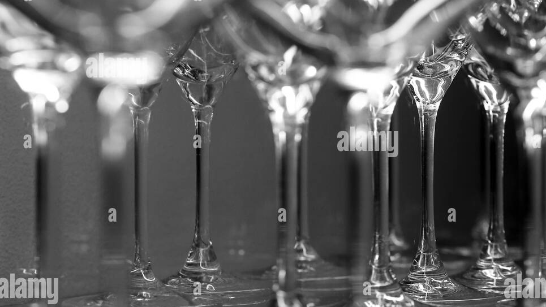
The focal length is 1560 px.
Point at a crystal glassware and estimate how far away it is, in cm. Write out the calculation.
Pixel: (201, 98)
Edges: (201, 27), (219, 299)
Size in pixels = √((219 - 201)² + (299 - 27)²) = 273 px
Real size ≈ 10.5 cm
Distance from the camera = focal length × real size / size in pixels = 1560 × 10.5 / 273 = 60.0 cm
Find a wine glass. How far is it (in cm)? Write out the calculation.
Pixel: (427, 253)
Edges: (436, 42), (443, 304)
Size in pixels = √((443 - 436)² + (304 - 42)²) = 262 px
Real size ≈ 9.9 cm
Distance from the camera = focal length × real size / size in pixels = 1560 × 9.9 / 262 = 58.9 cm
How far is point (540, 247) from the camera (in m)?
0.481
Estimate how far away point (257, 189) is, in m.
0.728
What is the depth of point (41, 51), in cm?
46.3
